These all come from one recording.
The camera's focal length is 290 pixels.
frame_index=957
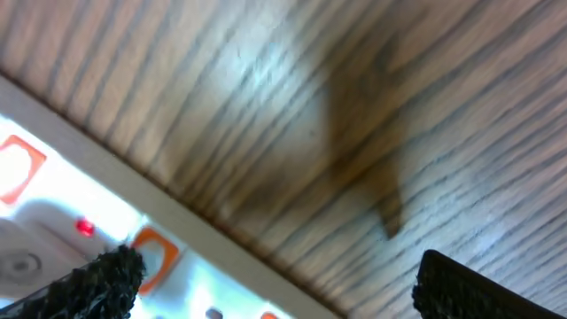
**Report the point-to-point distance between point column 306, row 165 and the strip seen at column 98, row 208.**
75 mm

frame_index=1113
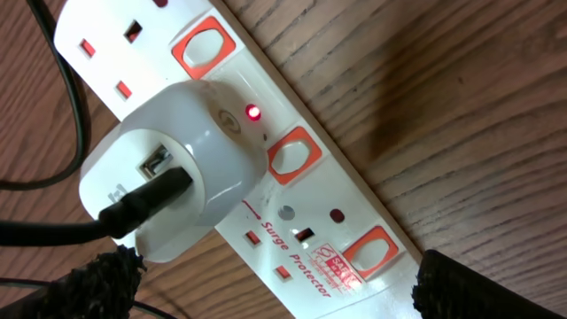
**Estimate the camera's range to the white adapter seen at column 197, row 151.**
87 mm

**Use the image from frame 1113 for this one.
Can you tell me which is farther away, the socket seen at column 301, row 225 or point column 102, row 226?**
the socket seen at column 301, row 225

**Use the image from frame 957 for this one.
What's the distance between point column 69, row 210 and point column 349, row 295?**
114 mm

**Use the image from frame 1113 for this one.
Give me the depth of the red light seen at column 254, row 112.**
114 mm

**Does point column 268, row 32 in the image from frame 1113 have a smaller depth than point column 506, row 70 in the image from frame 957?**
no

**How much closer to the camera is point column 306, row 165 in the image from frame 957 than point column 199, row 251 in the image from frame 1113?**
73 mm

